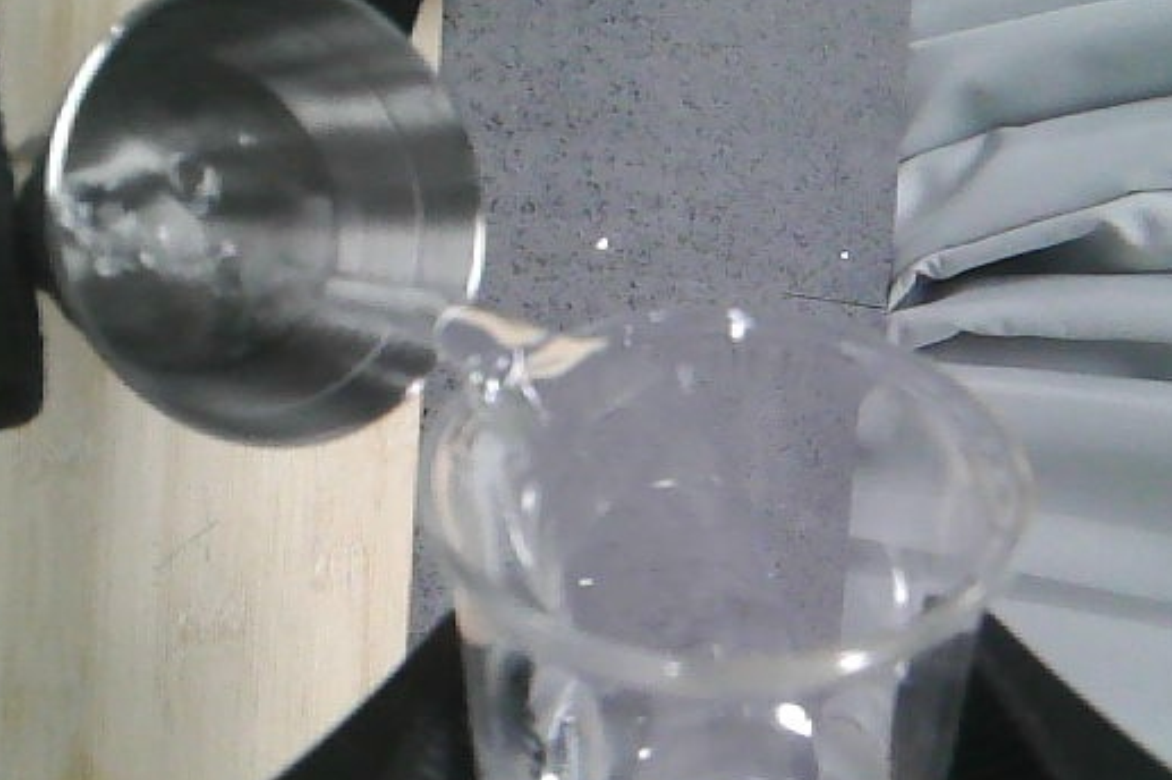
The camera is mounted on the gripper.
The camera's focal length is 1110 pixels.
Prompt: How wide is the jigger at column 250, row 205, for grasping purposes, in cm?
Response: About 4.4 cm, judging by the image.

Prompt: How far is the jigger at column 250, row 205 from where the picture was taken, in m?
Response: Estimated at 0.126 m.

